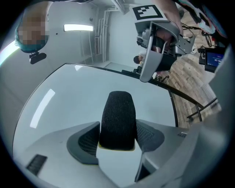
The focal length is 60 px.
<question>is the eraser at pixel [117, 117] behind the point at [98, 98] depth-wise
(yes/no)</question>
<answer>No</answer>
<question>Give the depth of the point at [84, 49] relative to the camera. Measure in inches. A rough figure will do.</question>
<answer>The depth is 85in.</answer>
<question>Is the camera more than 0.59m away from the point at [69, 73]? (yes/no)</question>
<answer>No</answer>
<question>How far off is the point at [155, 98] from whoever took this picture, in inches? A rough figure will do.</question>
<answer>Depth: 9in.</answer>
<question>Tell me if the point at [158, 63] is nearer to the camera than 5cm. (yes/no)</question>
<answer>No</answer>
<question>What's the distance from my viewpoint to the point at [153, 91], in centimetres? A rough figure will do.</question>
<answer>Looks like 25cm.</answer>
